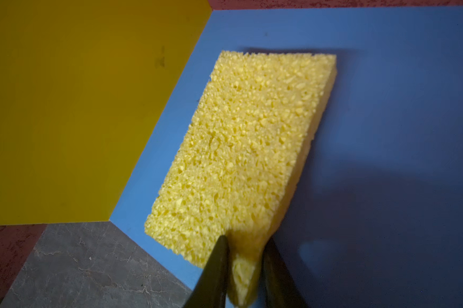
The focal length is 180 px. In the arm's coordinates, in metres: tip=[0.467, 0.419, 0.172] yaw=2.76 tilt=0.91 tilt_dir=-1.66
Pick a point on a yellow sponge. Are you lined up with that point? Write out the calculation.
Yellow sponge: at (226, 191)
Spot straight below the gripper: (240, 246)
Gap right in the picture ≈ -0.004 m
Gap up in the picture ≈ 0.026 m
Picture right, in the arm's axes = (cos(yaw), sin(yaw)) = (cos(2.76), sin(2.76)) = (-0.928, 0.372)
Picture up, in the arm's axes = (-sin(yaw), cos(yaw)) = (-0.372, -0.928)
Move = gap right × picture right + gap up × picture up = -0.004 × (-0.928, 0.372) + 0.026 × (-0.372, -0.928) = (-0.006, -0.026) m
Target = tip + move = (0.467, 0.419) + (-0.006, -0.026) = (0.461, 0.393) m
Distance to move = √((-0.006)² + (-0.026)²) = 0.027 m
Lined up (within 0.02 m)? 0.027 ≥ 0.02, so no
